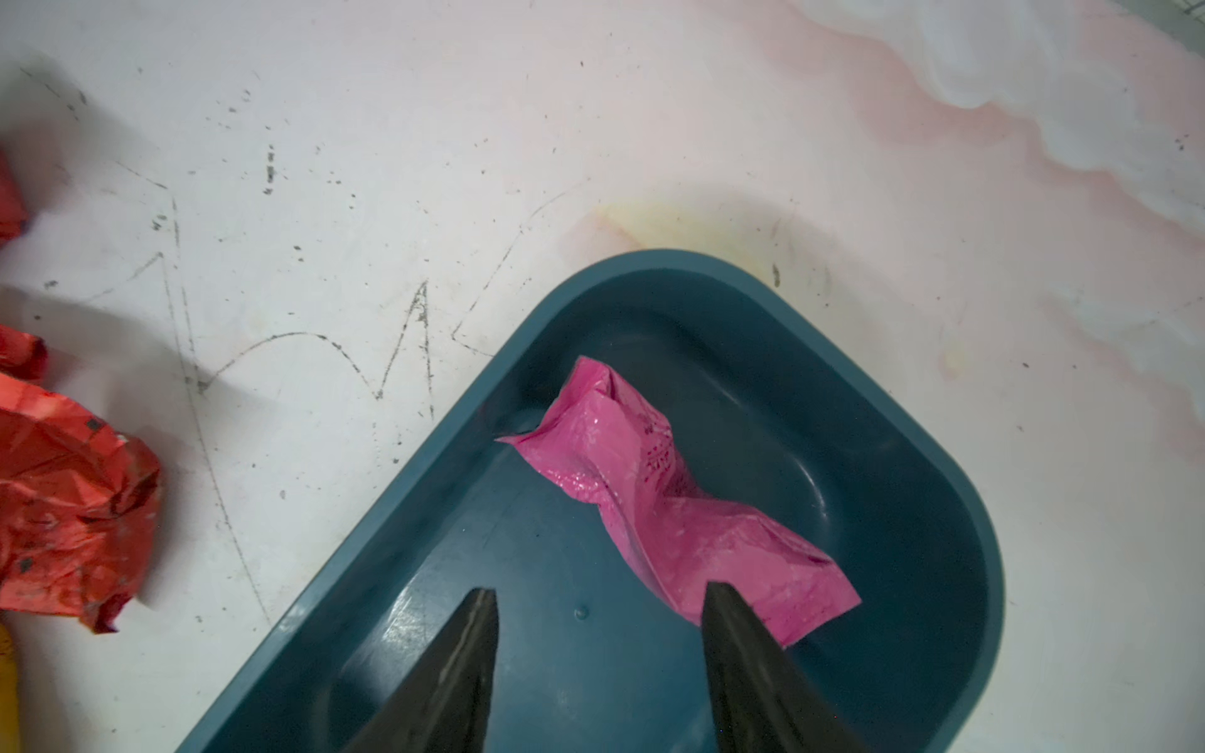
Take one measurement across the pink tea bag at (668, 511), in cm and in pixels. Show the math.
Actual size ≈ 10.9 cm
Edge pixels: (549, 408), (808, 632)
Size in pixels = √((808 - 549)² + (632 - 408)²) = 342 px
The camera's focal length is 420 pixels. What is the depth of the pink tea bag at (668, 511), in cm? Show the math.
Distance = focal length × actual size / size in pixels = 420 × 10.9 / 342 = 13.4 cm
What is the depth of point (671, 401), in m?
0.189
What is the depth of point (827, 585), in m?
0.138
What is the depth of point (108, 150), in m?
0.177
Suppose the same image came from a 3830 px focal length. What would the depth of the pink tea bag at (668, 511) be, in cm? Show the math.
Distance = focal length × actual size / size in pixels = 3830 × 10.9 / 342 = 122.1 cm
